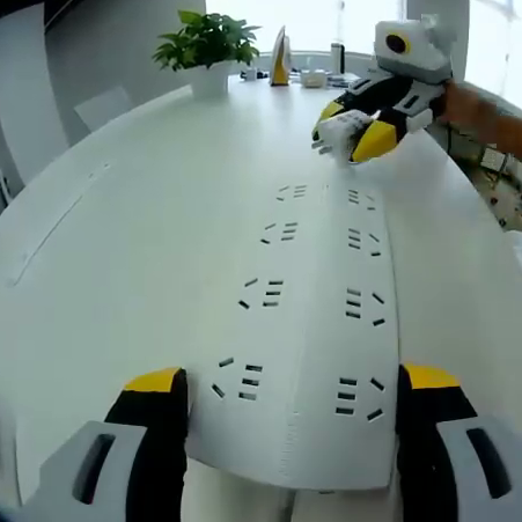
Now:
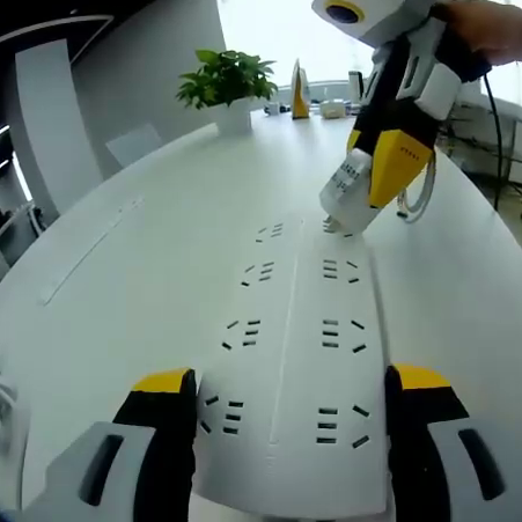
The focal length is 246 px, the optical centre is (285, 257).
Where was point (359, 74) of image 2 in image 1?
[342, 47]
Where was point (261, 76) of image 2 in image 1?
[243, 41]
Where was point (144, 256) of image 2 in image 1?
[119, 224]
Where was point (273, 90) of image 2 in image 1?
[254, 56]
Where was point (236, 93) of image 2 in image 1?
[216, 56]
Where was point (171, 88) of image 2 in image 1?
[148, 49]
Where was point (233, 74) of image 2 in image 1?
[215, 37]
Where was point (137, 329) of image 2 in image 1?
[117, 305]
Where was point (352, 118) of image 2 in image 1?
[334, 90]
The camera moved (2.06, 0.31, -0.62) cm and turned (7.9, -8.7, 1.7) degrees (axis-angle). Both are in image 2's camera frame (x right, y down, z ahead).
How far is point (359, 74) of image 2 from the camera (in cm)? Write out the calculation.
Match in image 1: (342, 47)
Lens distortion: too large to triangulate
Depth: about 115.0 cm
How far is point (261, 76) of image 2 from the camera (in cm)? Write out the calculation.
Match in image 1: (243, 41)
Lens distortion: too large to triangulate
Depth: about 70.1 cm
